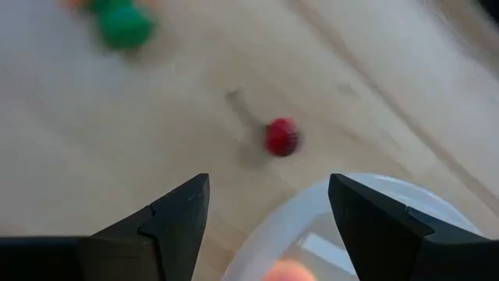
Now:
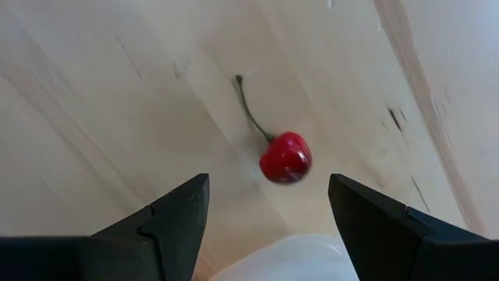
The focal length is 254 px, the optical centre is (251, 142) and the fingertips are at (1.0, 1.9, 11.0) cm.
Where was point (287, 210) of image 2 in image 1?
[293, 176]
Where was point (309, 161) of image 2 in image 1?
[300, 136]
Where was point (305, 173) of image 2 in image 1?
[299, 145]
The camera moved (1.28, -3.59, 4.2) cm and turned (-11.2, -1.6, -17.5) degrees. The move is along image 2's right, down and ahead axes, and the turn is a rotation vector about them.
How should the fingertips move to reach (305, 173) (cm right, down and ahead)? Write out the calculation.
Match in image 1: (299, 145)
Lens distortion: small
With the camera's turn undone = (299, 145) rotated by (11.2, 1.6, 17.5) degrees = (311, 111)
Disparity in y = 111 - 173 = -62 px
Pixels from centre = 111 - 142 = -31 px
Depth = (focal length * move down - pixels from centre * move ahead) / disparity = (254 * (-3.59) - (-31) * 4.2) / (-62) = (-911.86 - (-130.2)) / (-62) = -781.66 / (-62) = 12.6 cm
Right of the camera = (x - centre x) * depth / focal length = (305 - 251) * 12.6 / 254 = 2.7 cm
Down from the camera = (y - centre y) * depth / focal length = (173 - 142) * 12.6 / 254 = 1.5 cm
From the fingertips = (right, down, depth) - fingertips = (2.7, 1.5, 12.6) - (1.0, 1.9, 11.0) = (1.7, -0.4, 1.6) cm
If I closed now, would that point be between the fingertips? no
